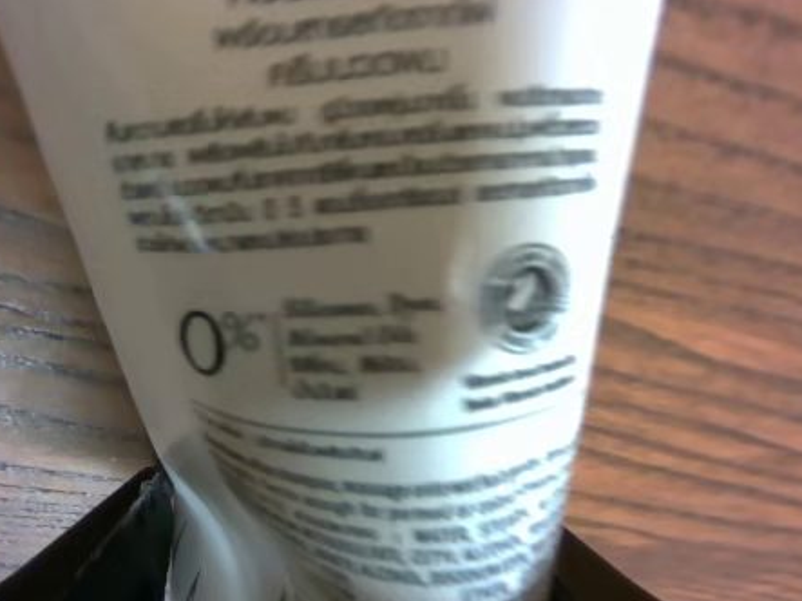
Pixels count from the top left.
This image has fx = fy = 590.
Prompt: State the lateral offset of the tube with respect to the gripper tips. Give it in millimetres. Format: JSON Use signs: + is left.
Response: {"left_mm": -2}

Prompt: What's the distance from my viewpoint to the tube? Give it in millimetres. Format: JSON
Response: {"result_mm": 52}

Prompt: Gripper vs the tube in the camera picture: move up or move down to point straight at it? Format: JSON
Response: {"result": "up"}

